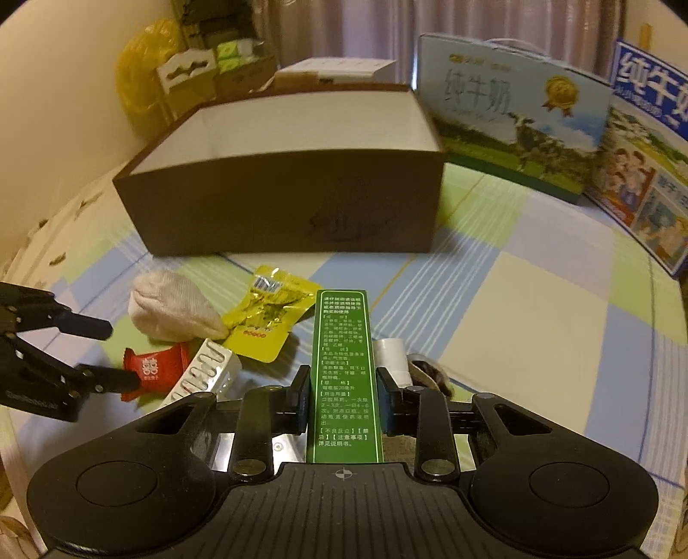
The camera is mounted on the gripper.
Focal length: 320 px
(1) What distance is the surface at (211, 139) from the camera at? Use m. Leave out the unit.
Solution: 0.47
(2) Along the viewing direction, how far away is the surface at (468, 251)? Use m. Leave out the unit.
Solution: 0.33
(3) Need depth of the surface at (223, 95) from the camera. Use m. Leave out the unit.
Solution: 0.94
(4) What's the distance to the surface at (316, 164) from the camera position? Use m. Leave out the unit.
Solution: 0.26
